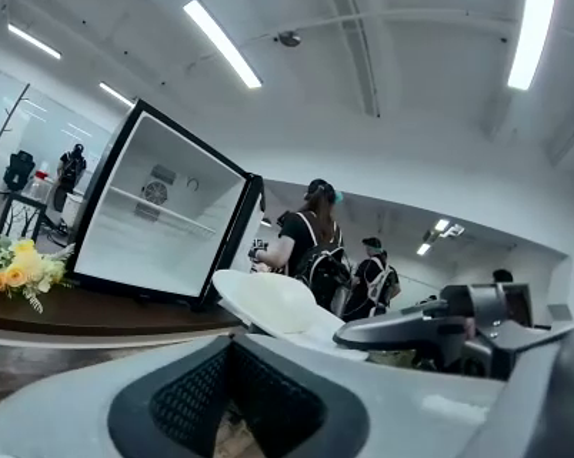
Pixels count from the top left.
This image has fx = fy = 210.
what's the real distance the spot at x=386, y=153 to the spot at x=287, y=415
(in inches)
125.3 inches.
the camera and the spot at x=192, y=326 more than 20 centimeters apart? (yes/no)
Yes.
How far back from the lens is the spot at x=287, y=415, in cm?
6.7 centimeters.
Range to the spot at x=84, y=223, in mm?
346 millimeters.
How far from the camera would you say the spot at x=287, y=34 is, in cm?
158.8 centimeters.
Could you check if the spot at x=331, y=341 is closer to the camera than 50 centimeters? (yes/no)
Yes.
